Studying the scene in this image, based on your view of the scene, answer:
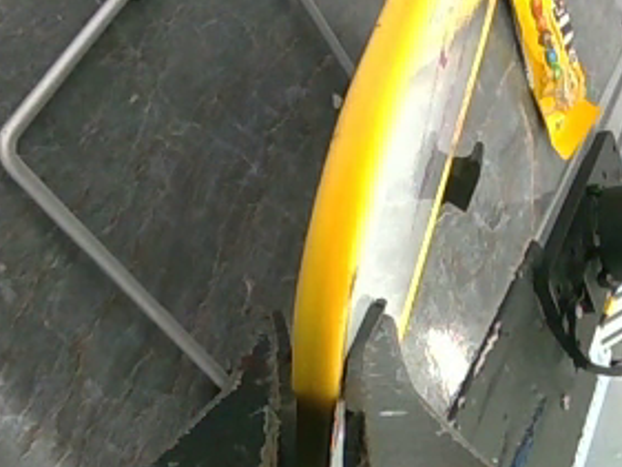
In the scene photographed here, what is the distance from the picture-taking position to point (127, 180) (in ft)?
0.838

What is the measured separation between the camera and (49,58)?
0.782 feet

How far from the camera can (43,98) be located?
0.229m

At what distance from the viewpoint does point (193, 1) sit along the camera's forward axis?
28.9 cm

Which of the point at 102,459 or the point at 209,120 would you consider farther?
the point at 209,120

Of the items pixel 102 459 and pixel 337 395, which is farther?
pixel 102 459

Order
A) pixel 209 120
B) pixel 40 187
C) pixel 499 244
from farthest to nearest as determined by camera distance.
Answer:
pixel 499 244, pixel 209 120, pixel 40 187

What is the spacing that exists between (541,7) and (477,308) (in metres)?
0.201

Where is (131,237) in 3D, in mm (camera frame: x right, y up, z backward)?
(-52, -1, -254)

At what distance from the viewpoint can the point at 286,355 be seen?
11.6 centimetres

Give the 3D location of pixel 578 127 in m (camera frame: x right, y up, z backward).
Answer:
(0.175, 0.069, -0.559)

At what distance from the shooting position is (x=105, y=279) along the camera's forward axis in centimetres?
24.3

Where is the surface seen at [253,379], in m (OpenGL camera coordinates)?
(-0.007, -0.018, -0.109)

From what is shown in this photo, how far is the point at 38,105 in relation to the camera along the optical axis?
0.228 m

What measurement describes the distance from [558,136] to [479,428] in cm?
21.6

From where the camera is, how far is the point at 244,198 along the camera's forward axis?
297mm

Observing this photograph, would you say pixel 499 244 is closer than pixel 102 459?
No

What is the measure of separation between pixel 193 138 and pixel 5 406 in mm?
105

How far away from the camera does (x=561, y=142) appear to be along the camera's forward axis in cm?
54.3

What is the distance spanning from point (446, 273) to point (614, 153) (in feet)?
0.923

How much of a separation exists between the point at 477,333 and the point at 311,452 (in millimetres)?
332

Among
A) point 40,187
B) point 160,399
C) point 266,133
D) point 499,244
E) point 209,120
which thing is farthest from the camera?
point 499,244

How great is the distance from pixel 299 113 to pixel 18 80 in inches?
4.91
